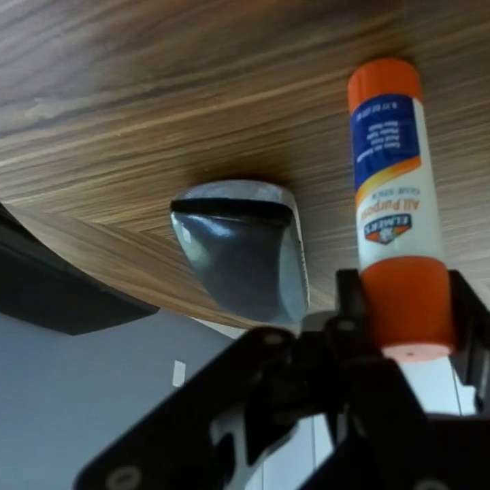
### Do you know how wide the orange-capped glue stick located at column 404, row 274 is? Give it in cm. Roughly is fine.
3

### What's the camera's distance to the orange-capped glue stick located at column 404, row 274? Give it in cm. Roughly is fine.
15

